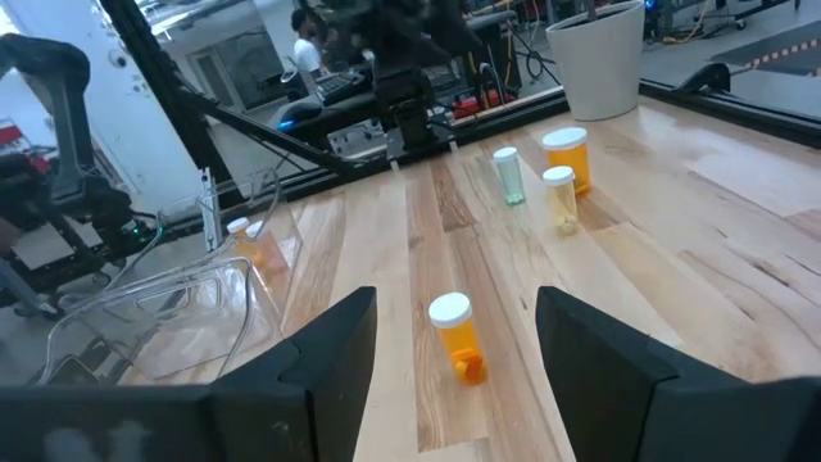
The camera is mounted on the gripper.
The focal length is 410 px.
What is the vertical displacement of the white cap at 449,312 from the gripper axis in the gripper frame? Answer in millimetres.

92 mm down.

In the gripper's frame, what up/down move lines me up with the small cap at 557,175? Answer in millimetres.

40 mm down.

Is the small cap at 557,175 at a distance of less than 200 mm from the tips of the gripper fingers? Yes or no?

No.

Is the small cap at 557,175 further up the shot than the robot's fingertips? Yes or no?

Yes.

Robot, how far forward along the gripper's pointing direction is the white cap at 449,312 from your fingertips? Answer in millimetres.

146 mm.

